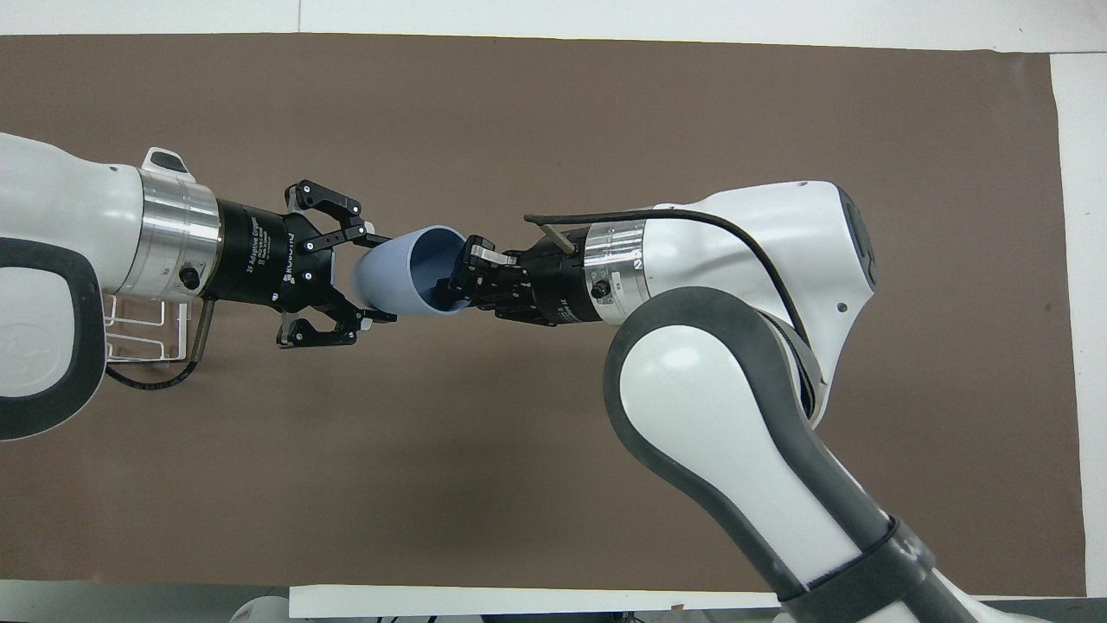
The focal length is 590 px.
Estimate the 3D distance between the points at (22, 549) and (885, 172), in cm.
133.9
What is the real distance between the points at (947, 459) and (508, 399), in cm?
63.2
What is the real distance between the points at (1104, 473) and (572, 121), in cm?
91.4
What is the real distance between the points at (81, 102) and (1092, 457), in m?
1.57
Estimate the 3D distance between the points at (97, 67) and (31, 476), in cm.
60.1
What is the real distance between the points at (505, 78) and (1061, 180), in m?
0.84
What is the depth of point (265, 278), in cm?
44.2
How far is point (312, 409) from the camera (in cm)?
83.7
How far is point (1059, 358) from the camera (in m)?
0.85
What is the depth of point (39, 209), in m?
0.33
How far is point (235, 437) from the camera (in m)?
0.83
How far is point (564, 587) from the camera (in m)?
0.82
